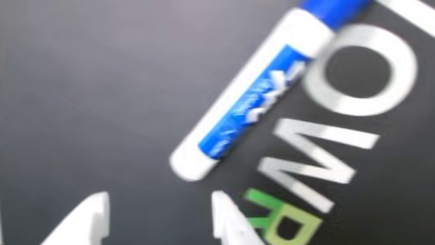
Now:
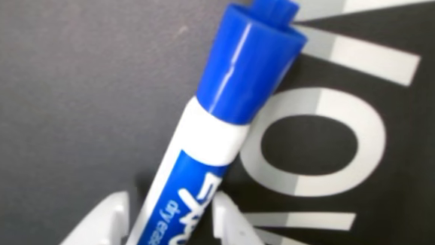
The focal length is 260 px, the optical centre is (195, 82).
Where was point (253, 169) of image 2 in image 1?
[311, 84]
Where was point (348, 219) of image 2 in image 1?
[370, 139]
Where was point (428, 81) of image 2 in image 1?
out of view
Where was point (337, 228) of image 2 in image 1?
[359, 145]
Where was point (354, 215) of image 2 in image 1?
[376, 136]
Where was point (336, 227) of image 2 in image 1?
[359, 144]
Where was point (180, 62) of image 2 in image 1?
out of view
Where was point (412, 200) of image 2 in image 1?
[422, 132]
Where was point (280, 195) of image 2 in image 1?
[325, 109]
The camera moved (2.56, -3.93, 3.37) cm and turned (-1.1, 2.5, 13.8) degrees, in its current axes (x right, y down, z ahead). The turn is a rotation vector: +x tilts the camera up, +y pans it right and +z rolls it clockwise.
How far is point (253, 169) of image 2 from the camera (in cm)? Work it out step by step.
In image 1: (311, 84)
Lens distortion: small
Without the rotation = (311, 84) rotated by (1.1, -2.5, -13.8) degrees = (294, 53)
Disparity in y = 53 - 169 = -116 px
Pixels from centre = 53 - 82 = -29 px
Depth = (focal length * move down - pixels from centre * move ahead) / disparity = (260 * (-3.93) - (-29) * 3.37) / (-116) = (-1021.8 - (-97.73)) / (-116) = -924.07 / (-116) = 8.0 cm
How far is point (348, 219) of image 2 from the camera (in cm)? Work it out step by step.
In image 1: (370, 139)
Lens distortion: small
Without the rotation = (370, 139) rotated by (1.1, -2.5, -13.8) degrees = (361, 92)
Disparity in y = 92 - 219 = -127 px
Pixels from centre = 92 - 82 = 10 px
Depth = (focal length * move down - pixels from centre * move ahead) / disparity = (260 * (-3.93) - 10 * 3.37) / (-127) = (-1021.8 - 33.7) / (-127) = -1055.5 / (-127) = 8.3 cm
